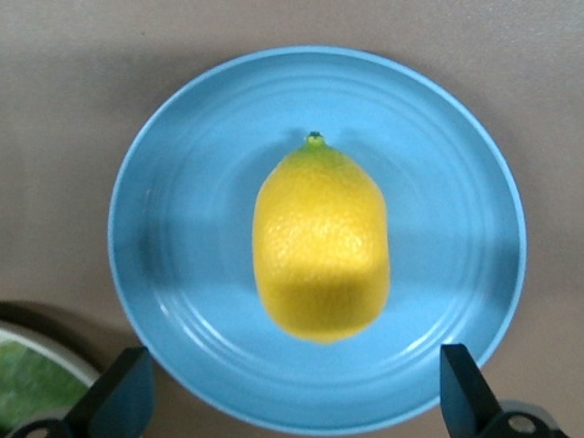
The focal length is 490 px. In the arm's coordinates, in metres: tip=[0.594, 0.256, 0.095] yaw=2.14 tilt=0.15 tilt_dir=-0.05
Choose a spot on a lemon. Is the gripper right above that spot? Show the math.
Lemon: pixel (320, 248)
Going straight down, the gripper lands at: (308, 303)
Offset right in the picture: about 0.005 m
Offset up in the picture: about 0.023 m
Picture right, in the arm's axes = (cos(yaw), sin(yaw)) = (cos(2.14), sin(2.14)) = (-0.539, 0.842)
Picture up, in the arm's axes = (-sin(yaw), cos(yaw)) = (-0.842, -0.539)
Move = offset right * picture right + offset up * picture up = 0.005 * (-0.539, 0.842) + 0.023 * (-0.842, -0.539) = (-0.022, -0.008) m
Goal = tip + move = (0.594, 0.256) + (-0.022, -0.008) = (0.572, 0.248) m
Length of the move = sqrt((-0.022)^2 + (-0.008)^2) = 0.023 m
Lined up (within 0.02 m)? 0.023 >= 0.02, so no
